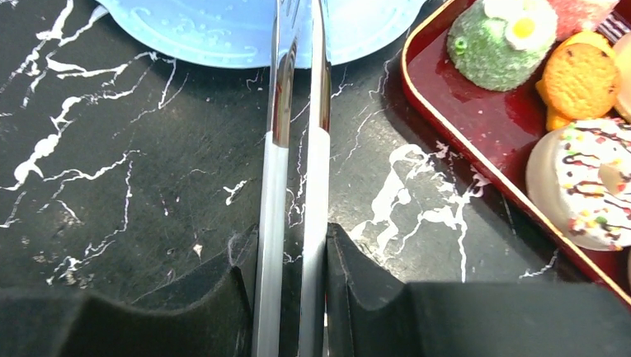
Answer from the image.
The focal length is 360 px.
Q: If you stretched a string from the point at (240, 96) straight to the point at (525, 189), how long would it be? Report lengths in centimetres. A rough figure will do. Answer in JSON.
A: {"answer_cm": 17}
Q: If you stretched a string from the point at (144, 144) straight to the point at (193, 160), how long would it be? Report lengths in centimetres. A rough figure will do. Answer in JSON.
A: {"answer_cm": 3}
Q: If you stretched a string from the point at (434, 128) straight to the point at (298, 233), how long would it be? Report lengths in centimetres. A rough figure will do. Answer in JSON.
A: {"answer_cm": 10}
